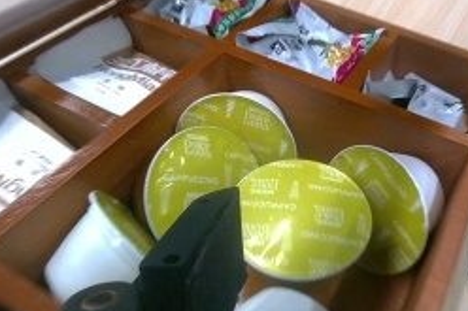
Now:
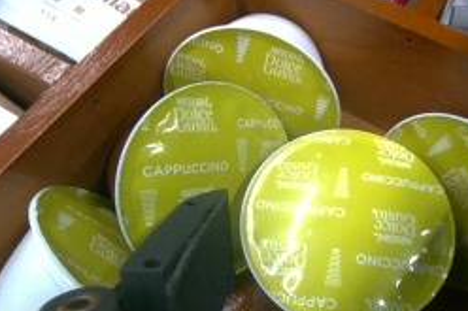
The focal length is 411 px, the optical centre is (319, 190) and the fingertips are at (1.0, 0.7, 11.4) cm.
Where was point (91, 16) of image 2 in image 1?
[128, 91]
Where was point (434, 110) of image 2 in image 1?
[357, 144]
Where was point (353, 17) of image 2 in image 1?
[304, 91]
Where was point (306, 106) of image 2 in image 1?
[273, 147]
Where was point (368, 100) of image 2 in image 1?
[315, 144]
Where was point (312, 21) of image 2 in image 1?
[277, 94]
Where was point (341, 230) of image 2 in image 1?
[293, 217]
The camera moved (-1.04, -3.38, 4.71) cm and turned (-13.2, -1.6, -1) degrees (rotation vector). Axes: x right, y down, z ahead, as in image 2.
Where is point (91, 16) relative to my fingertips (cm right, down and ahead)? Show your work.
Match in image 1: (128, 91)
Lens distortion: small
Corrected for the turn = (128, 91) rotated by (13.2, 1.6, 1) degrees = (128, -19)
Shift in x = 128 - 91 = 37 px
Pixels from centre = 128 - 319 = -191 px
Depth = (focal length * move right - pixels from centre * move ahead) / shift = (411 * (-1.04) - (-191) * 4.71) / 37 = (-427.44 - (-899.61)) / 37 = 472.17 / 37 = 12.8 cm
Right of the camera = (x - centre x) * depth / focal length = (91 - 319) * 12.8 / 411 = -7.1 cm
Down from the camera = (y - centre y) * depth / focal length = (16 - 190) * 12.8 / 411 = -5.4 cm
Offset = (right, down, depth) - fingertips = (-7.1, -5.4, 12.8) - (1.0, 0.7, 11.4) = (-8.1, -6.1, 1.4) cm
Between the fingers? no
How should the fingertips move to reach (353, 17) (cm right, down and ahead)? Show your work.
Match in image 1: (304, 91)
Lens distortion: small
Corrected for the turn = (304, 91) rotated by (13.2, 1.6, 1) degrees = (317, -17)
Shift in x = 317 - 353 = -36 px
Pixels from centre = 317 - 319 = -2 px
Depth = (focal length * move right - pixels from centre * move ahead) / shift = (411 * (-1.04) - (-2) * 4.71) / (-36) = (-427.44 - (-9.42)) / (-36) = -418.02 / (-36) = 11.6 cm
Right of the camera = (x - centre x) * depth / focal length = (353 - 319) * 11.6 / 411 = 1.0 cm
Down from the camera = (y - centre y) * depth / focal length = (17 - 190) * 11.6 / 411 = -4.9 cm
Offset = (right, down, depth) - fingertips = (1.0, -4.9, 11.6) - (1.0, 0.7, 11.4) = (0.0, -5.6, 0.2) cm
Between the fingers? no
